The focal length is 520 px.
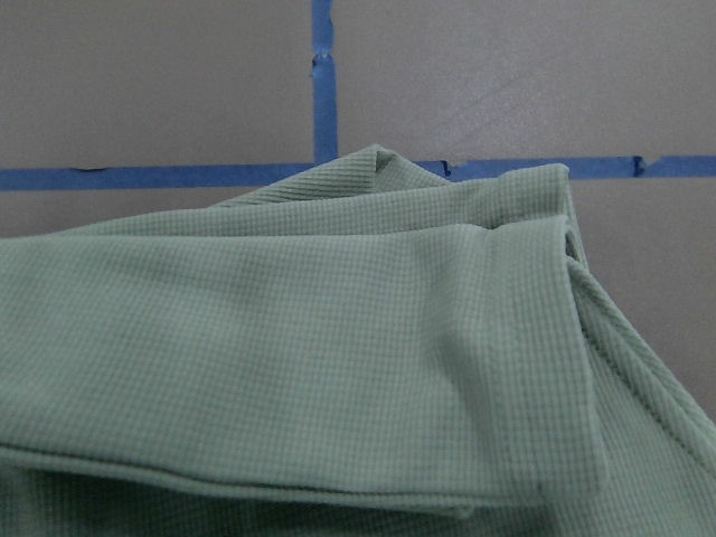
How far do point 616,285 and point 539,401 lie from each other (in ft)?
0.25

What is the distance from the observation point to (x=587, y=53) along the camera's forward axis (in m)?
0.23

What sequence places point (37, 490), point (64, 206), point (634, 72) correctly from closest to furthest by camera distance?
point (37, 490) < point (64, 206) < point (634, 72)

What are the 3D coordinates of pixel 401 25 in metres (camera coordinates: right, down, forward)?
(0.019, -0.111, 0.237)

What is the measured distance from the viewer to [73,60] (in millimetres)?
228

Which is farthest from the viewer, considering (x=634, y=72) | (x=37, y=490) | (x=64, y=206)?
(x=634, y=72)

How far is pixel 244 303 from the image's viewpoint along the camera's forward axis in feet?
0.54

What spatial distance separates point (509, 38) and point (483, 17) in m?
0.02

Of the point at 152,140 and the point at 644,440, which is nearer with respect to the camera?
the point at 644,440

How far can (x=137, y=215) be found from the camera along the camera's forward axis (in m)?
0.20

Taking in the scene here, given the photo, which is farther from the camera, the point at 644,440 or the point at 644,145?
the point at 644,145

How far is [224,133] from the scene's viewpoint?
215mm

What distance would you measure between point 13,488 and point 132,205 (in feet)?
0.34

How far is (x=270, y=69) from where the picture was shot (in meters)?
0.23

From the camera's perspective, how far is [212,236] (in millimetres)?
188

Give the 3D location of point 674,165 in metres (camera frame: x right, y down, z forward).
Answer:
(0.129, -0.042, 0.212)

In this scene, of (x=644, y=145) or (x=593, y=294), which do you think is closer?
(x=593, y=294)

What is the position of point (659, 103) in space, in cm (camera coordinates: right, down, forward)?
(12.9, -7.0, 22.3)

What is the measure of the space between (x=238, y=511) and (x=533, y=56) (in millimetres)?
217

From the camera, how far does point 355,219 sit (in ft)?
0.62

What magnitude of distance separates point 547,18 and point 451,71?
0.06 m

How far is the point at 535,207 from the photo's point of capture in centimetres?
18.1

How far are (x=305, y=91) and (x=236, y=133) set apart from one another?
0.04 m
